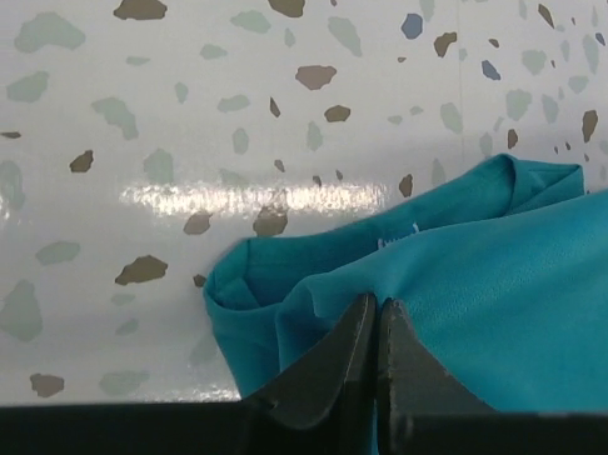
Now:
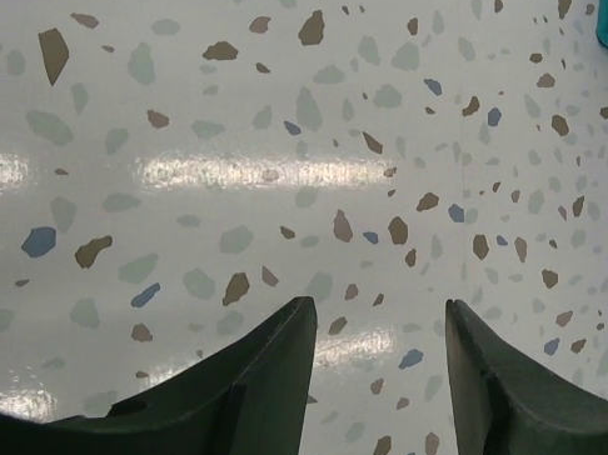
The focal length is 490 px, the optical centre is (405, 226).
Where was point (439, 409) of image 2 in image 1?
out of view
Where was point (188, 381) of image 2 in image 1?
on the gripper
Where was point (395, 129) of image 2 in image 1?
hidden
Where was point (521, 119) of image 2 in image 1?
hidden
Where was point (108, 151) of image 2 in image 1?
out of view
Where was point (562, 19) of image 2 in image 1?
[587, 142]
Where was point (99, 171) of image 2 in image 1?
out of view
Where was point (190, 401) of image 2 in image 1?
on the gripper
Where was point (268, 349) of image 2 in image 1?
on the gripper
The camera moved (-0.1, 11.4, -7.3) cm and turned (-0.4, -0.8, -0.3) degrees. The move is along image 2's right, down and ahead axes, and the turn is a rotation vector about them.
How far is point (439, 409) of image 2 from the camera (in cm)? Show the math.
Match in image 1: out of view, so can't triangulate
Depth by eye ~ 34.7 cm
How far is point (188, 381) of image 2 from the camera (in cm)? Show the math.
Match in image 1: it moves with the camera, so can't triangulate
Depth by eye ~ 8.3 cm
